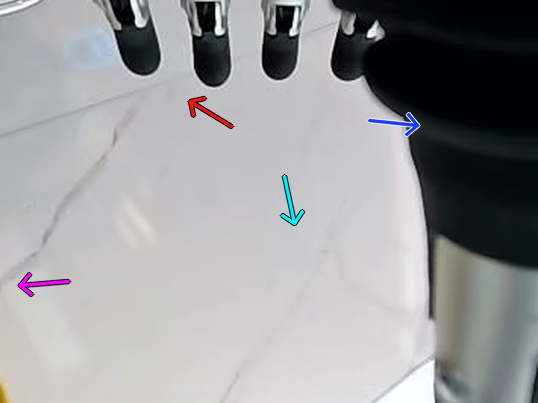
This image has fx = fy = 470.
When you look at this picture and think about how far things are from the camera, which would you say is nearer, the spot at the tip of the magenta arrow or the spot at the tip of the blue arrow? The spot at the tip of the blue arrow.
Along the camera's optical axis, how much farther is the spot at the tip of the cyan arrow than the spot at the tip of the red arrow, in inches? About 6.7 inches.
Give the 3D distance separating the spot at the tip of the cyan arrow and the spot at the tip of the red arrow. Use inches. About 11.1 inches.
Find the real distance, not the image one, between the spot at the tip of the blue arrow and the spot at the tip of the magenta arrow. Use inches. About 24.9 inches.
